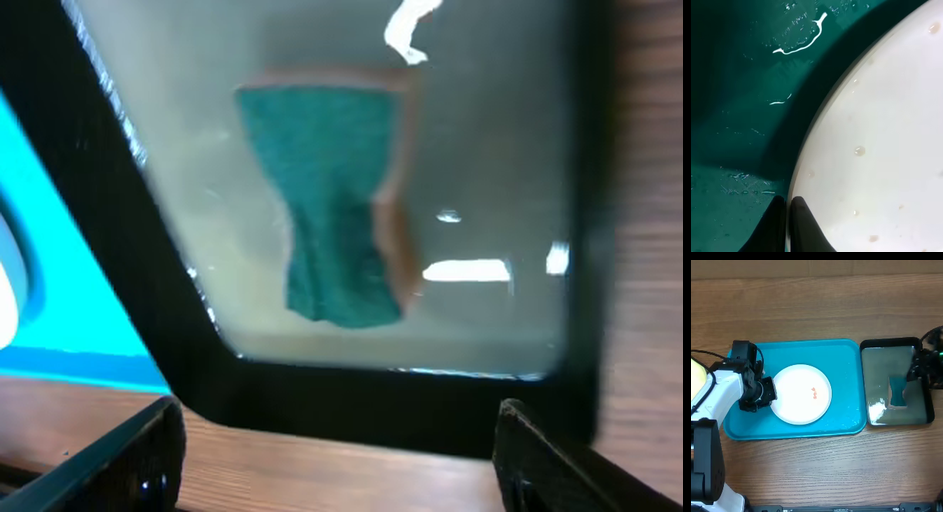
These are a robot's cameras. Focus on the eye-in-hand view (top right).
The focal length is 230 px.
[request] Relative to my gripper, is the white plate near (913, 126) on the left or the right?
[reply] right
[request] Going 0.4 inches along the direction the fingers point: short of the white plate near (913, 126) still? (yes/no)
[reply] yes
